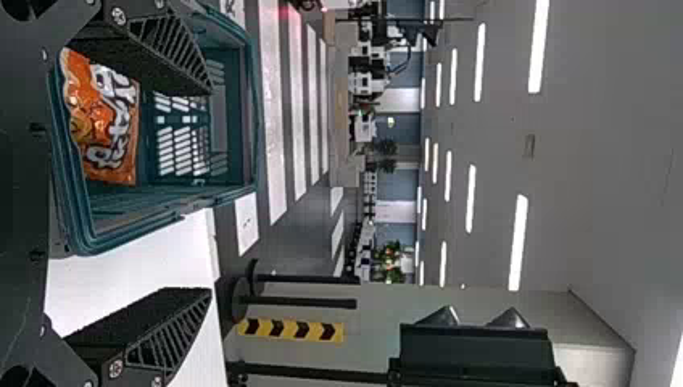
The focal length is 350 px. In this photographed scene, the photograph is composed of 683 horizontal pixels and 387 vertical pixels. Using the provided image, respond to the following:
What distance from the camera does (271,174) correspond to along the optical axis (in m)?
3.314

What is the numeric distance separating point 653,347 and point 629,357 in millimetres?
196

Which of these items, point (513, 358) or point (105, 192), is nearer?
point (105, 192)

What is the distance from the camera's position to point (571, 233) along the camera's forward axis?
300.2 centimetres

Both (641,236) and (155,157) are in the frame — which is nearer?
(155,157)

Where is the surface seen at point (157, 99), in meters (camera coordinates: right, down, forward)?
(-0.255, -0.128, 0.480)

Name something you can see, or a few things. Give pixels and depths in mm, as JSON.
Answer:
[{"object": "orange bag", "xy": [103, 121], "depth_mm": 302}, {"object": "crate", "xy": [247, 121], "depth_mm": 461}]

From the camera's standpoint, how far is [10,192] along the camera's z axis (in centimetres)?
10.9

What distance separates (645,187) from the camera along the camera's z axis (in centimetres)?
217.3

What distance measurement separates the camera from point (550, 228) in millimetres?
3389

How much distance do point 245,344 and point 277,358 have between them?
0.269m

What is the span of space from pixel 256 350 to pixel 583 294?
2.622 metres

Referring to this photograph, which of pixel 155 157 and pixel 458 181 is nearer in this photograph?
pixel 155 157

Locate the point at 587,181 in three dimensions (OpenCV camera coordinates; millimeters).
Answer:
(1974, -84, 2786)

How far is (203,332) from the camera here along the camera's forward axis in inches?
25.24

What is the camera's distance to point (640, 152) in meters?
2.216

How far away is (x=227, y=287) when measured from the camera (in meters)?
2.452

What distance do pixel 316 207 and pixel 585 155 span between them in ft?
11.993
